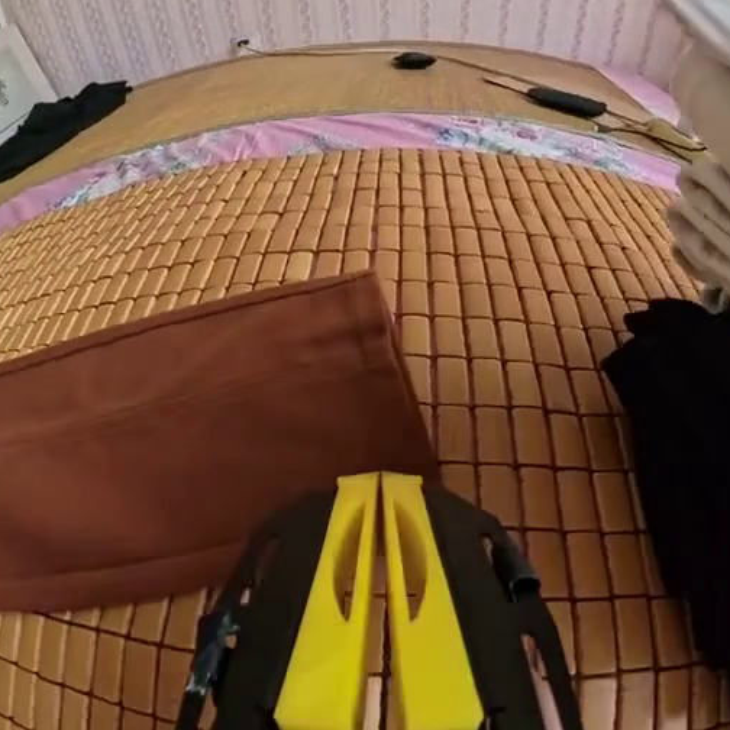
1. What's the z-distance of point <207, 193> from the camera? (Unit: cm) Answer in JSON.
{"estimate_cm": 45.1}
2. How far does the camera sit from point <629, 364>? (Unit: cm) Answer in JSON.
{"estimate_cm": 20.2}
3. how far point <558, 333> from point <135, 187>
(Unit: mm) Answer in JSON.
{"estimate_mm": 571}
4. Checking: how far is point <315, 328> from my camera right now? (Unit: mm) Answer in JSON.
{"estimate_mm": 278}
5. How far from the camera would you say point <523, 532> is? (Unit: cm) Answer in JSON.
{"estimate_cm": 18.7}
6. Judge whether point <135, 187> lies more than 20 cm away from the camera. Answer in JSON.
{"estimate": true}
